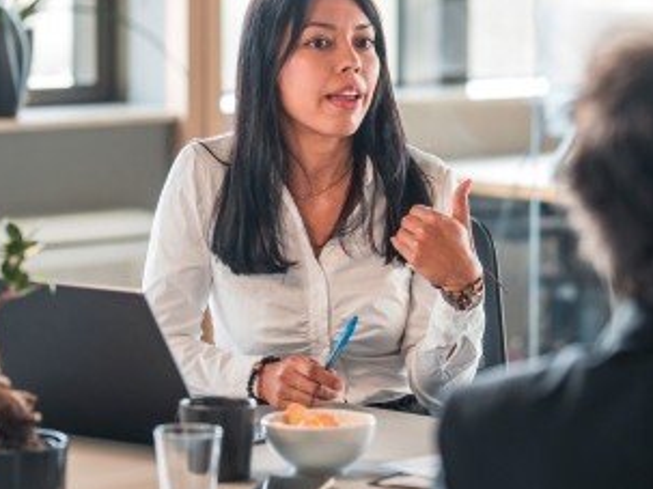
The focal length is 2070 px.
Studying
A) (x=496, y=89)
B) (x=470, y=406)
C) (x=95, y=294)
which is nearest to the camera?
(x=470, y=406)

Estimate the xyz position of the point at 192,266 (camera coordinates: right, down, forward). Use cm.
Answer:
(-19, 3, 297)

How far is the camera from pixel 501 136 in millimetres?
4317

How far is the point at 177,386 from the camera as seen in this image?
2247 mm

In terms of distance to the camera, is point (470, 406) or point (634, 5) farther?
point (634, 5)

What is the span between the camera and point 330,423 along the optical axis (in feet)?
7.10

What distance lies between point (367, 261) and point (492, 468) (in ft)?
4.75

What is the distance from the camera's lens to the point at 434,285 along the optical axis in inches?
110

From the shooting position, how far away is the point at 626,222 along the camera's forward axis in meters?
1.56

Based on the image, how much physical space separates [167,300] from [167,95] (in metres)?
2.35

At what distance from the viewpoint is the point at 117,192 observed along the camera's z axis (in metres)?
5.10

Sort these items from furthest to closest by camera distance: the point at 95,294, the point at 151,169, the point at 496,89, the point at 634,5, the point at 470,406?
the point at 151,169, the point at 496,89, the point at 634,5, the point at 95,294, the point at 470,406

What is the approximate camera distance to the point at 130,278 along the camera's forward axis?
4.90 m

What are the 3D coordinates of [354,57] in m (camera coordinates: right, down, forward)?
(0.04, -0.27, 2.99)

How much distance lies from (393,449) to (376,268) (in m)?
0.62

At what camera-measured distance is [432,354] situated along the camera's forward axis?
2798 mm

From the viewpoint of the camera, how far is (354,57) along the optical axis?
2994 millimetres

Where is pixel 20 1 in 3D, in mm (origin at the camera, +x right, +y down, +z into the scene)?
(-715, -571, 4894)

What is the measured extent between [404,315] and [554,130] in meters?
0.88

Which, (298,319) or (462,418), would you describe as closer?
(462,418)

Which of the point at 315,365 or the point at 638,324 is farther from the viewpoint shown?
the point at 315,365

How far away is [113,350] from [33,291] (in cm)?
14

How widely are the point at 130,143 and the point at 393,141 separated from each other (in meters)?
2.21
